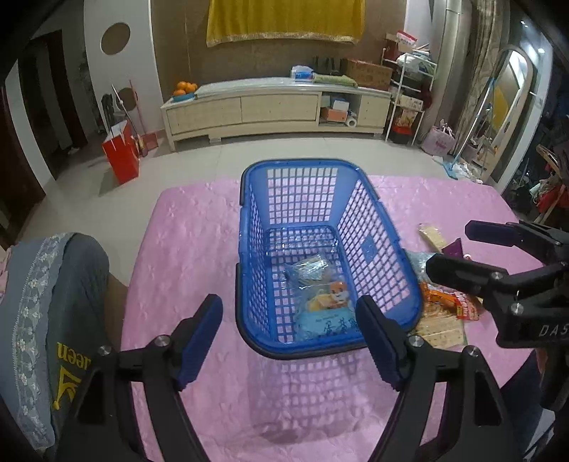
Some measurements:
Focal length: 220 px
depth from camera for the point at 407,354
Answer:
I'd estimate 2.7in.
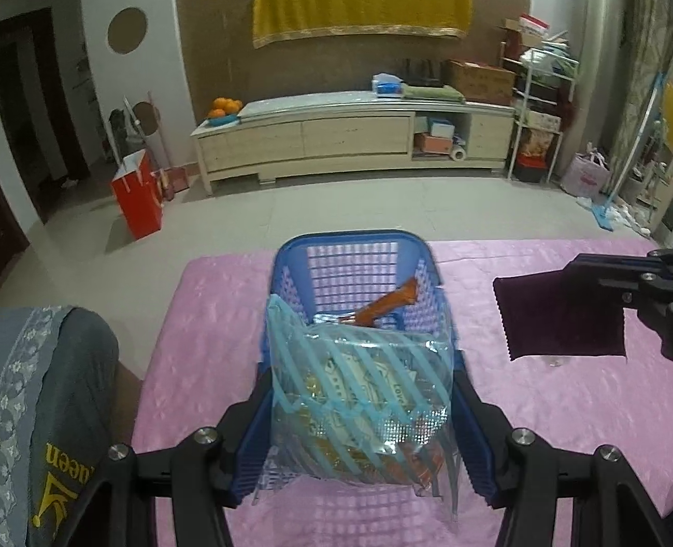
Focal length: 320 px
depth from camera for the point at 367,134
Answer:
I'd estimate 58.3in.
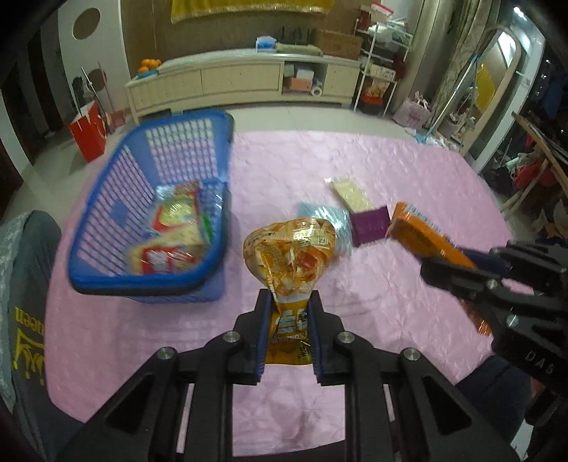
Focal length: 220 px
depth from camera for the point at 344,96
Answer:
I'd estimate 55.6in.
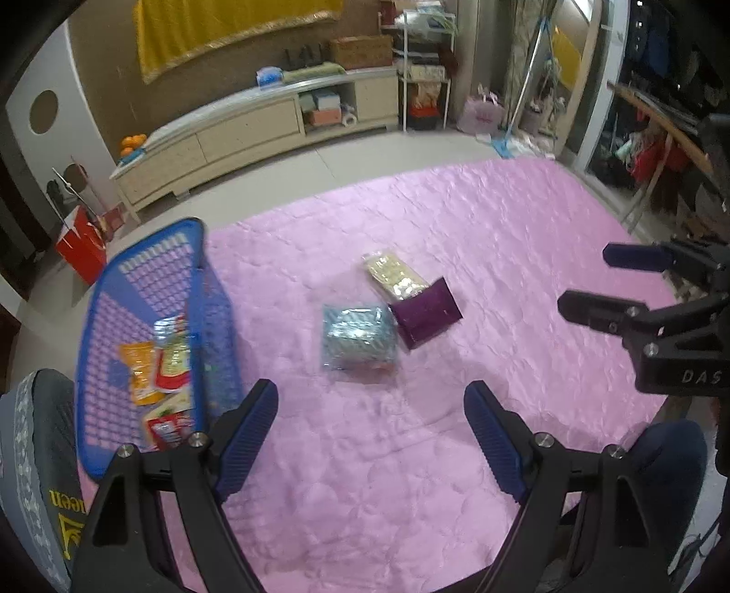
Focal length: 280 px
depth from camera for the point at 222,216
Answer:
I'd estimate 44.2in.
